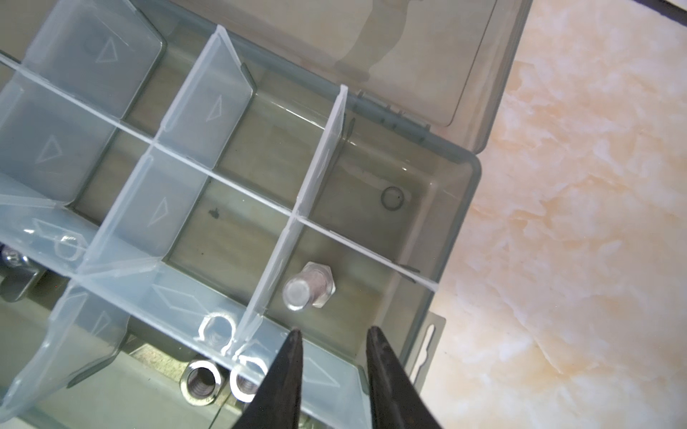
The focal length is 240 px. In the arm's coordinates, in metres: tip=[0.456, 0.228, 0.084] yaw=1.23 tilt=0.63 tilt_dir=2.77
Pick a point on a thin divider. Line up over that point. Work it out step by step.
Thin divider: pixel (251, 319)
Where the gripper would land: (330, 303)
Error right in the image ≈ -0.036 m
Error up in the image ≈ 0.005 m, after correcting for the viewing angle (in raw pixels, the point is below the landing spot)
Image right, in the arm's axes = (cos(yaw), sin(yaw)) = (cos(1.23), sin(1.23)) = (0.334, 0.942)
Image up, in the arm's axes = (-sin(yaw), cos(yaw)) = (-0.942, 0.334)
Move = error right × image right + error up × image up = -0.036 × (0.334, 0.942) + 0.005 × (-0.942, 0.334) = (-0.017, -0.032) m
New position = tip + move = (0.456, 0.228) + (-0.017, -0.032) = (0.439, 0.196) m
Length of the move = √((-0.017)² + (-0.032)²) = 0.036 m
Lined up to begin with (within 0.02 m)? 0.036 ≥ 0.02, so no
